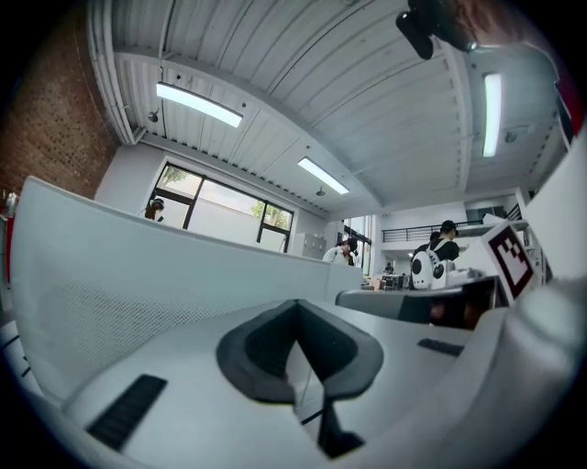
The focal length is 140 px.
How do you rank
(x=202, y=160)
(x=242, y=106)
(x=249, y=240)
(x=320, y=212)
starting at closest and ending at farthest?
(x=242, y=106) → (x=202, y=160) → (x=249, y=240) → (x=320, y=212)

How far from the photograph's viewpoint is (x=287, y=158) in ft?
8.109

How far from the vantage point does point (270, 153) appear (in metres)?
2.377

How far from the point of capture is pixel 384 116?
1.248m

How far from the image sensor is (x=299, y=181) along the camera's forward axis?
3.183 meters

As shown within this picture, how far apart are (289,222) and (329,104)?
3.106 metres

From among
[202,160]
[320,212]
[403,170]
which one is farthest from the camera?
[320,212]

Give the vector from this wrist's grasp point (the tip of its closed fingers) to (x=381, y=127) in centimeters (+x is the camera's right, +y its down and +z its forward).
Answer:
(117.3, -145.6, 130.7)

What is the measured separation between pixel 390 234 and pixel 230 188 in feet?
22.031

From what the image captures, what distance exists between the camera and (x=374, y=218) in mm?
5814

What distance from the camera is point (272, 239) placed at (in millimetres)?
3699

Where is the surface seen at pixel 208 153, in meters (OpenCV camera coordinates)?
(-1.812, -1.673, 2.455)

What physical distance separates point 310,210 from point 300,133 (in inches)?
104.44

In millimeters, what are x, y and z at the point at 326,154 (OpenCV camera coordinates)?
(498, -1183, 1926)

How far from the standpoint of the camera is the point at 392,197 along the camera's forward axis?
289.2 cm

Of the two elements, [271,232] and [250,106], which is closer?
[250,106]

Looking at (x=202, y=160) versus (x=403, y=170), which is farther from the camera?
(x=202, y=160)

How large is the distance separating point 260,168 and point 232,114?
162.0 centimetres

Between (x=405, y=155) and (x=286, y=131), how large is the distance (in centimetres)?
194.2

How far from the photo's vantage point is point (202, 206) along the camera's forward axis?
2.701 metres

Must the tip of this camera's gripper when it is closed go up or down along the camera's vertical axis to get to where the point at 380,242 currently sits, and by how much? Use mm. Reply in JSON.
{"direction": "down", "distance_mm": 462}

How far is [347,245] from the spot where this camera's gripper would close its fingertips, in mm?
1838

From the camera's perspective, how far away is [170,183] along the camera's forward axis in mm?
2275

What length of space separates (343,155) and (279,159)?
1207 mm

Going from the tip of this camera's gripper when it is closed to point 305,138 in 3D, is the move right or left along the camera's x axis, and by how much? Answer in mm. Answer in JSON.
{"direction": "right", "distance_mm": 164}

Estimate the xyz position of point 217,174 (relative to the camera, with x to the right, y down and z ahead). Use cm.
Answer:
(-167.6, -126.6, 271.8)

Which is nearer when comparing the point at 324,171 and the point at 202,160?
the point at 324,171
